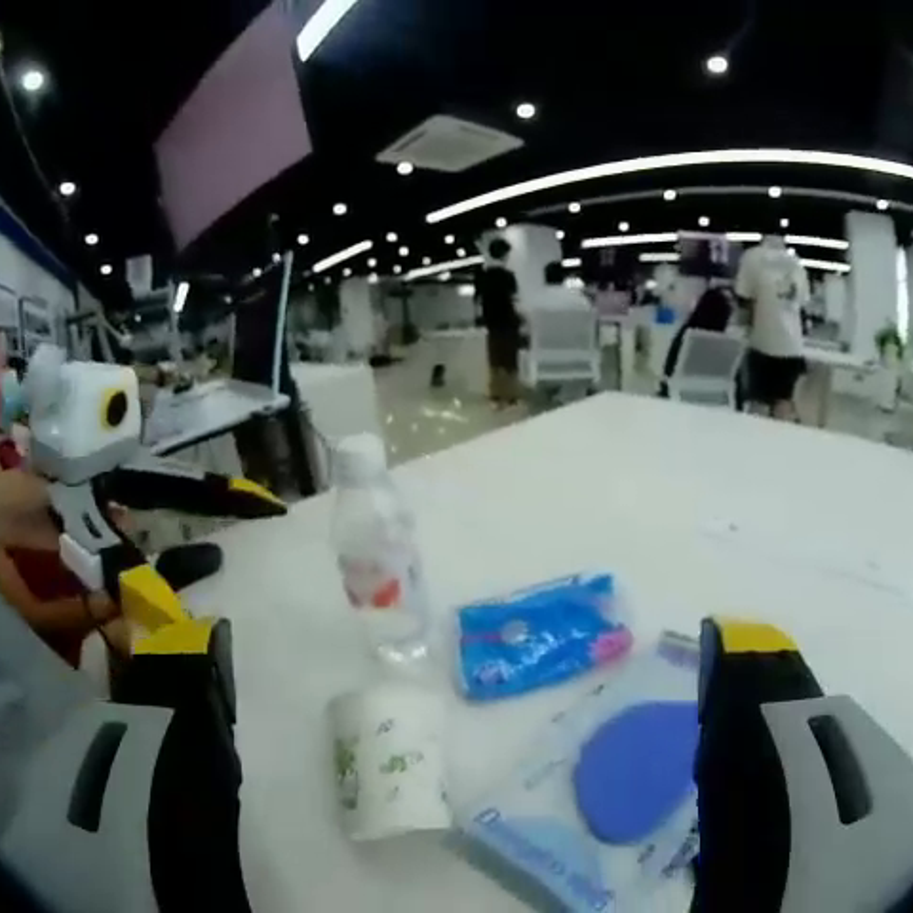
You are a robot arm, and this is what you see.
Q1. To push the bottle at [371, 518] away from the blue packet at [550, 632], which side of the bottle at [371, 518] does my hand go on, right or left, from the camera's view?
A1. right

Q2. As a shutter curtain closes across the frame starting from the left, which is hidden last, the bottle at [371, 518] or the blue packet at [550, 632]?
A2. the blue packet

